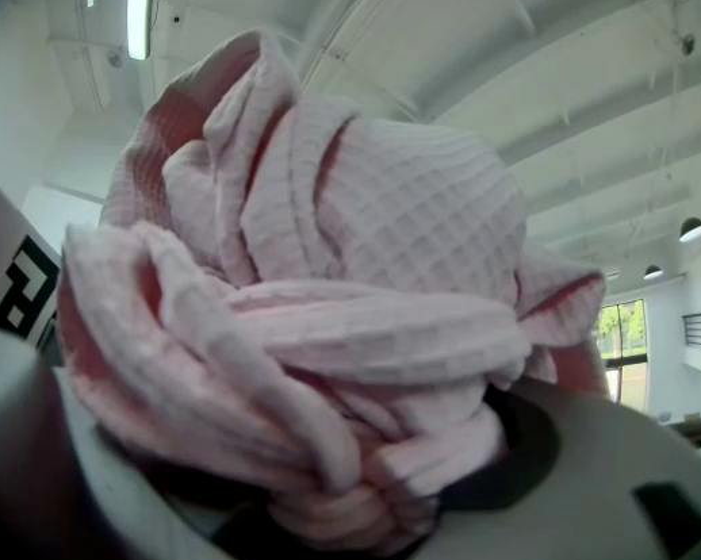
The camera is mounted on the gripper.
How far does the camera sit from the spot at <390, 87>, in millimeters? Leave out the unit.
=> 1544
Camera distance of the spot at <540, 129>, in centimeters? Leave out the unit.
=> 159.9
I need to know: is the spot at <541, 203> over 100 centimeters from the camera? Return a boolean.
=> True
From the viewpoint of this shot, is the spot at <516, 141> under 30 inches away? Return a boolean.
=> False
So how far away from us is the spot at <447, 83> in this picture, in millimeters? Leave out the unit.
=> 1410
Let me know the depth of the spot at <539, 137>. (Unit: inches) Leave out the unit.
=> 66.2
